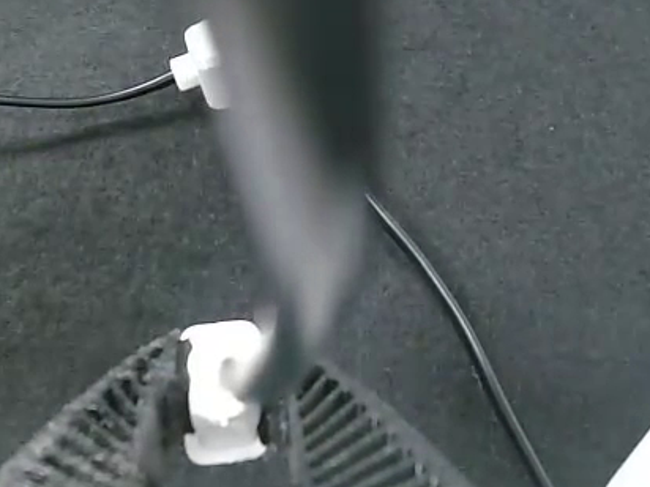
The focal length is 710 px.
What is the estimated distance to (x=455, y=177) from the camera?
23.8cm

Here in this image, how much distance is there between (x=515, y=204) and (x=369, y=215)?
46 mm

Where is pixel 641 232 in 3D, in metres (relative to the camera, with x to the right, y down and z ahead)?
(0.097, -0.003, 0.231)

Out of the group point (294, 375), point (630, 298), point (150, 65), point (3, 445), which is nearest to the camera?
point (294, 375)

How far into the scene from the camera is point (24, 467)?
0.295 feet

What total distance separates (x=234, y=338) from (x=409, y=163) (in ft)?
0.428

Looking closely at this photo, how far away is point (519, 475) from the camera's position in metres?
0.203

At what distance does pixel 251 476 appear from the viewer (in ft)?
0.657

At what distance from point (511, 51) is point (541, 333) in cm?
10.2

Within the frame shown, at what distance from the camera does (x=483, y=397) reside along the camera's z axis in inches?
8.31

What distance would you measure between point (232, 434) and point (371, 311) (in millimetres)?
104

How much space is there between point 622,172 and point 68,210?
7.08 inches

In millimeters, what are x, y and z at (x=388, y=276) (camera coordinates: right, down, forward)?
(20, 10, 224)

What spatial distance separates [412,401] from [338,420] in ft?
0.353

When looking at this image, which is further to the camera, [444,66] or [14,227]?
[444,66]

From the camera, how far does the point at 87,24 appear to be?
0.259 meters

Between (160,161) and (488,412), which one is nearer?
(488,412)

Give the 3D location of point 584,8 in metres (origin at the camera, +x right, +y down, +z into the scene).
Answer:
(0.092, -0.084, 0.265)

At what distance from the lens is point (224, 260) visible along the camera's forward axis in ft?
0.737

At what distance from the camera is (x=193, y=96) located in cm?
24.8

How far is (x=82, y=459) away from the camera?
0.304ft

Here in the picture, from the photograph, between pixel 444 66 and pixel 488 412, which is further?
pixel 444 66

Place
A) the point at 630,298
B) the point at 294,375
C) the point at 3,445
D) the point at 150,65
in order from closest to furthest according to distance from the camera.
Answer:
1. the point at 294,375
2. the point at 3,445
3. the point at 630,298
4. the point at 150,65
